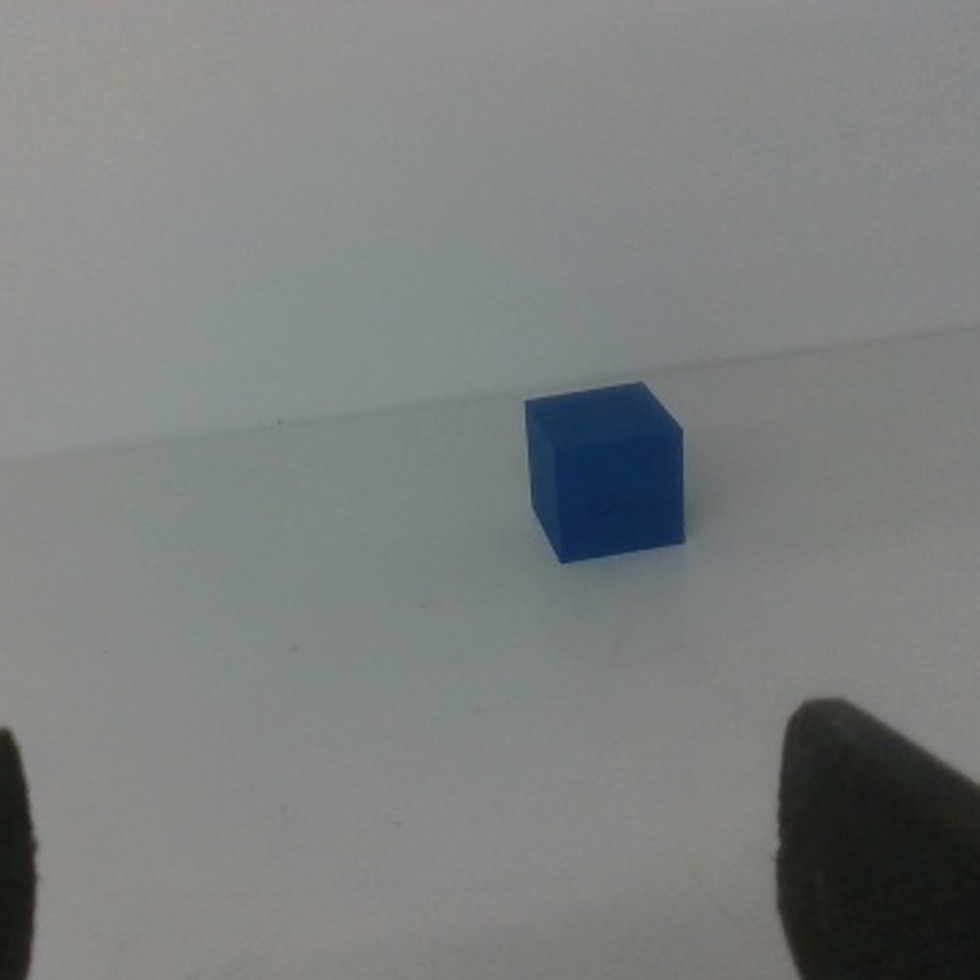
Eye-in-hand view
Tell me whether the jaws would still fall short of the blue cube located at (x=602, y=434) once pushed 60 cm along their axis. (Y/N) N
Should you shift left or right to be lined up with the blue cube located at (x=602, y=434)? right
